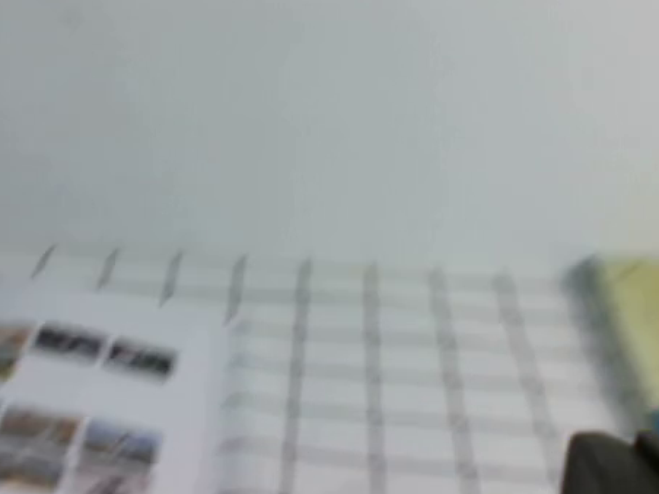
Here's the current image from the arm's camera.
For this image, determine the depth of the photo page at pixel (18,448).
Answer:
around 447 mm
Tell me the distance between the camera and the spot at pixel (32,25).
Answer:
around 565 mm
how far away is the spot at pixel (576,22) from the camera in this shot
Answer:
around 565 mm
